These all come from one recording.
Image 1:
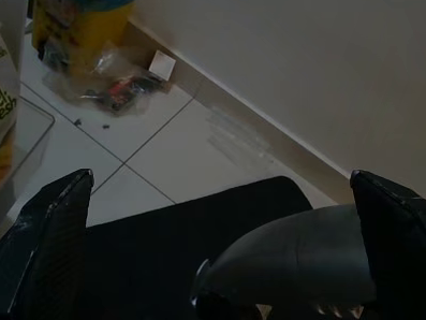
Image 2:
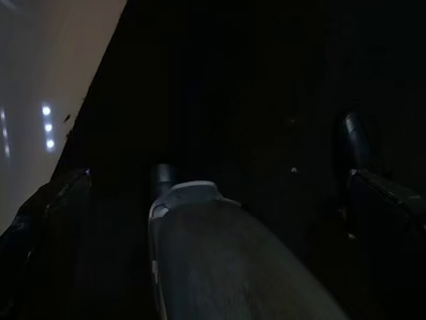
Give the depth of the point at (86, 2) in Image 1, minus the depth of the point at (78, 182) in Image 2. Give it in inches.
32.7 in
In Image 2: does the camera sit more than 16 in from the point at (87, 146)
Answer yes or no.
Yes
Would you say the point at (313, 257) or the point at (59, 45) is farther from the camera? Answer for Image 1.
The point at (59, 45)
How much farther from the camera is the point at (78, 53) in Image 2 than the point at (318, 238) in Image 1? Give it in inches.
6.7 in
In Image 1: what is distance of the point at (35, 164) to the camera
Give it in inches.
24.7 in
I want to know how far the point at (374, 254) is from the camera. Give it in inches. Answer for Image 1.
4.1 in
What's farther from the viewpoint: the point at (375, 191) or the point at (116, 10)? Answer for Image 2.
The point at (116, 10)
